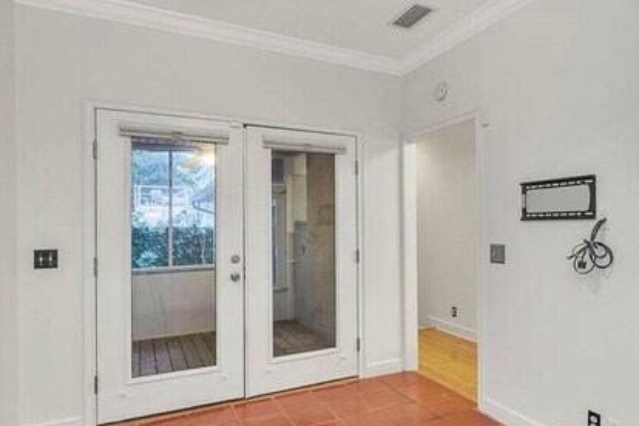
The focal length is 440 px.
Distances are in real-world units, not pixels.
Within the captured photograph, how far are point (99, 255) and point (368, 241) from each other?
1941 mm

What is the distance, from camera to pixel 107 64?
123 inches

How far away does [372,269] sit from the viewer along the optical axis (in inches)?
147

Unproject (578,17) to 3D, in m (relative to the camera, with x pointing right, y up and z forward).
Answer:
(1.38, 1.03, 2.30)

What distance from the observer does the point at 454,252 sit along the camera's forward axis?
5.19 m

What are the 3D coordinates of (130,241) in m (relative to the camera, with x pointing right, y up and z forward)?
(-1.22, -0.21, 3.11)

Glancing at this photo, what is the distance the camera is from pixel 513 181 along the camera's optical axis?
2.68 metres

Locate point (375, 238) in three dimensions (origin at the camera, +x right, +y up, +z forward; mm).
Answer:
(500, -229, 3769)

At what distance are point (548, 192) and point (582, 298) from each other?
0.62 metres

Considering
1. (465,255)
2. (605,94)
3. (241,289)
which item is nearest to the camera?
(605,94)

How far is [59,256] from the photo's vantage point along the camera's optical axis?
2.93 metres

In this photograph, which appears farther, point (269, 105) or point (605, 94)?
point (269, 105)

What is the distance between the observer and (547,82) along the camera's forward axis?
2.46 m

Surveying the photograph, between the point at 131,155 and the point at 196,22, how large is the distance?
3.33 ft

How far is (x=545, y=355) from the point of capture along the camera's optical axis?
239cm

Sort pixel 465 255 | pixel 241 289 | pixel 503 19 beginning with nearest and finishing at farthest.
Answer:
1. pixel 503 19
2. pixel 241 289
3. pixel 465 255

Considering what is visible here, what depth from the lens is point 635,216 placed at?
193 centimetres

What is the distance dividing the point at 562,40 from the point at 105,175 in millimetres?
2859

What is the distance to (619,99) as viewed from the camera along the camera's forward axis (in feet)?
6.69

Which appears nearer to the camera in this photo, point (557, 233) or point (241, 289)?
point (557, 233)

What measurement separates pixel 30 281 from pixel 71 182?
64 cm

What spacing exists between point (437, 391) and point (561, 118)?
2183mm

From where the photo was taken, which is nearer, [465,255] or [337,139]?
[337,139]
